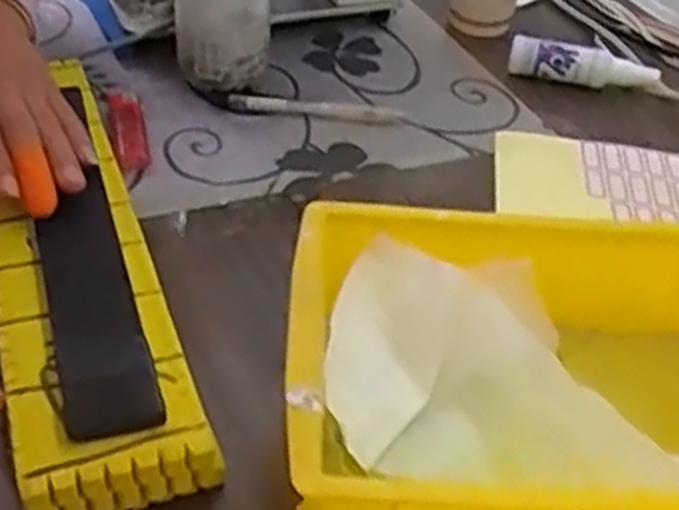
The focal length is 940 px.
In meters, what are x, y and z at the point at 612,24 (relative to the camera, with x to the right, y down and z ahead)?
(0.241, -0.203, 0.822)

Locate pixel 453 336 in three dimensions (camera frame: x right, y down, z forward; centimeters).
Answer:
(5.7, 4.0, 47.1)

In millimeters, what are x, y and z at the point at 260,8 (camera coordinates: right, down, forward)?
(-55, -174, 652)

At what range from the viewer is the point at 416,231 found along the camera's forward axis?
0.486m

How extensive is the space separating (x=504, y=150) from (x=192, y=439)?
36.6cm

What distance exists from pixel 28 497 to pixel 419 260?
21.0 cm

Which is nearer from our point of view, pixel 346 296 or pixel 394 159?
pixel 346 296

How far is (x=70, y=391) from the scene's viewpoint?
42.2 cm

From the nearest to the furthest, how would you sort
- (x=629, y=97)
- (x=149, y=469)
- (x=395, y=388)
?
(x=149, y=469), (x=395, y=388), (x=629, y=97)

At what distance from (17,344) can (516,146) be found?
0.389 metres

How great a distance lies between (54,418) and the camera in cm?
41.4

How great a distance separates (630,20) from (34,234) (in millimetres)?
557

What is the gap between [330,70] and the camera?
2.426ft

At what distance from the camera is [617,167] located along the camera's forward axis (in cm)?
66.0

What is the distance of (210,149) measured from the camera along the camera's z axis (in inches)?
25.50

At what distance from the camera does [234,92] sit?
0.704m

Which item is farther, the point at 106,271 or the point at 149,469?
the point at 106,271

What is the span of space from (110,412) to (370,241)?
0.154 m

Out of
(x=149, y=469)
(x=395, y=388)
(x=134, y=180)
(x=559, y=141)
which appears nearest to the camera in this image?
(x=149, y=469)

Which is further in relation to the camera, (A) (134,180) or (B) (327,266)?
(A) (134,180)

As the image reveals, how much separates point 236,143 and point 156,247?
11.6 cm

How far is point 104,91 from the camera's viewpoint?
2.295ft

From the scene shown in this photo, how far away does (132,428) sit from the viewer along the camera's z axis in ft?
1.350
